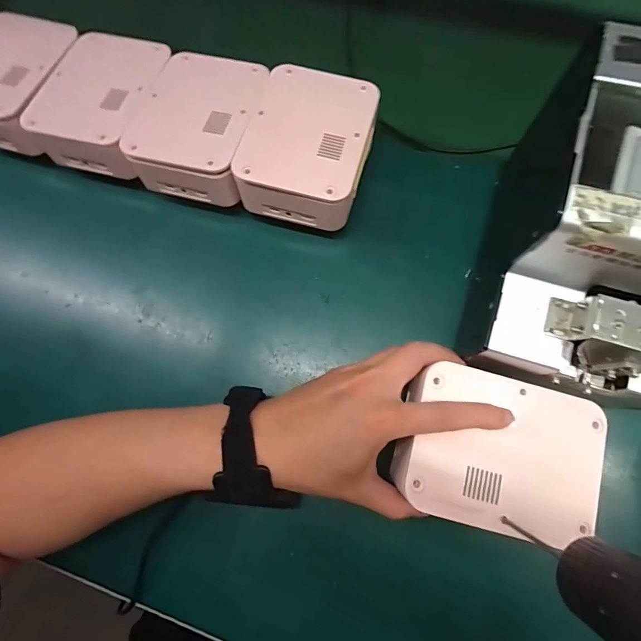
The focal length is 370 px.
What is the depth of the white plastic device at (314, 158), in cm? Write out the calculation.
Edge pixels: (322, 71), (284, 221)
Actual size ≈ 13.3 cm
Size in pixels = √((322 - 284)² + (221 - 71)²) = 155 px
Distance = focal length × actual size / size in pixels = 370 × 13.3 / 155 = 31.7 cm
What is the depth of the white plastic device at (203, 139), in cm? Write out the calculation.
Edge pixels: (208, 55), (175, 196)
Actual size ≈ 12.9 cm
Size in pixels = √((208 - 175)² + (196 - 55)²) = 145 px
Distance = focal length × actual size / size in pixels = 370 × 12.9 / 145 = 32.9 cm
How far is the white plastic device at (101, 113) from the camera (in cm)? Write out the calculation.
Edge pixels: (109, 34), (72, 168)
Actual size ≈ 12.9 cm
Size in pixels = √((109 - 72)² + (168 - 34)²) = 139 px
Distance = focal length × actual size / size in pixels = 370 × 12.9 / 139 = 34.3 cm
